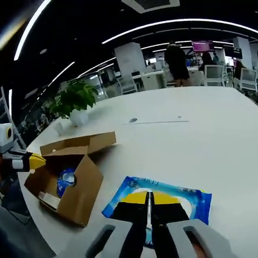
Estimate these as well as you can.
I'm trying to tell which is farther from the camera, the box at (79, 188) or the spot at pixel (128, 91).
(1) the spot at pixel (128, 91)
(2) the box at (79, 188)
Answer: 1
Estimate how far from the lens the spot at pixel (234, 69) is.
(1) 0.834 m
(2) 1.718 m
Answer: 2
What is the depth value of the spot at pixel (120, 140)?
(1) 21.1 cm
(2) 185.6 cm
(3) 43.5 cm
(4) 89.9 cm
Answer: 3
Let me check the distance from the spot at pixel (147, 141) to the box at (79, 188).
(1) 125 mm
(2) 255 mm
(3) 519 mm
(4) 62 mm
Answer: 2
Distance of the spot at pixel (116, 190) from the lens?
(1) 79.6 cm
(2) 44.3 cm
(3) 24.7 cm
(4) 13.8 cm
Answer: 3
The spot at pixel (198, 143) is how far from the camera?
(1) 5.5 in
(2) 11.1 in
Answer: 2
